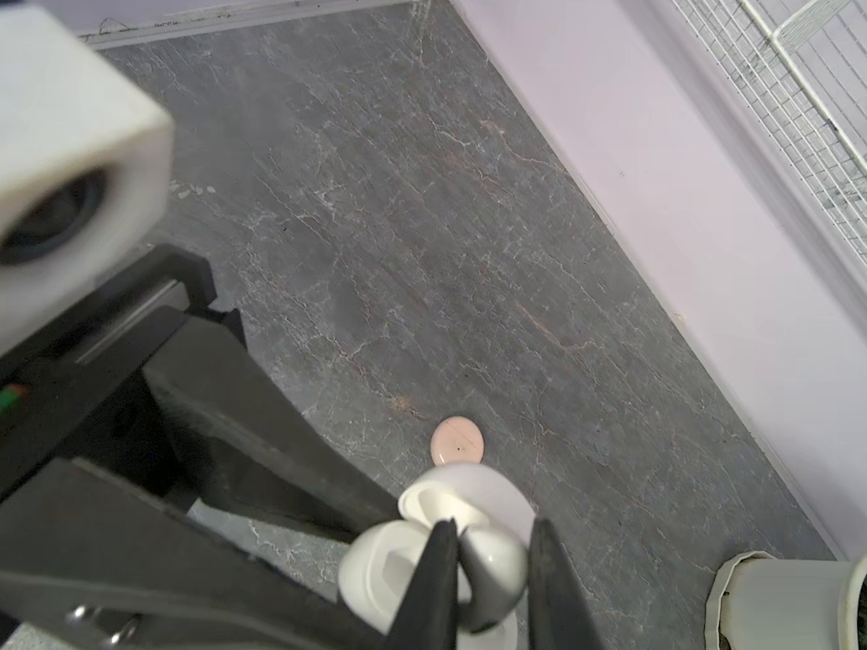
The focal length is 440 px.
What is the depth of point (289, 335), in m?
0.389
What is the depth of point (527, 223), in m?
0.550
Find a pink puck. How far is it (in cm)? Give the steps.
Position in the image: (458, 445)
Endpoints: (430, 442), (482, 438)
Apparent size = sqrt((482 - 430)**2 + (442 - 438)**2) = 52 px
Actual size ~ 4.8 cm
Distance = focal length * actual size / apparent size = 440 * 4.8 / 52 = 40.6 cm
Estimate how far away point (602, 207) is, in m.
0.620
